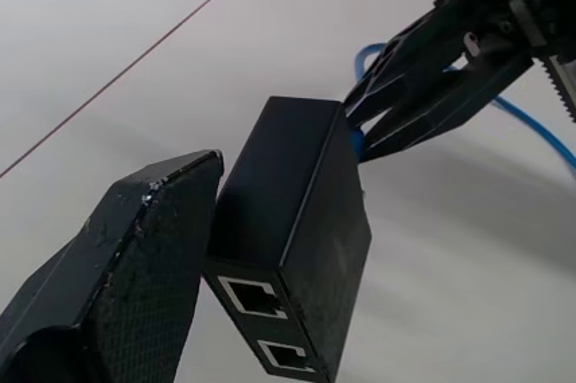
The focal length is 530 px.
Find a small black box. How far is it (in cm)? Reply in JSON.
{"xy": [292, 238], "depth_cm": 9.6}
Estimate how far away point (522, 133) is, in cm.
32.8
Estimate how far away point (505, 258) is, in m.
0.244
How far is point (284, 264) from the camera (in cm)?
9.3
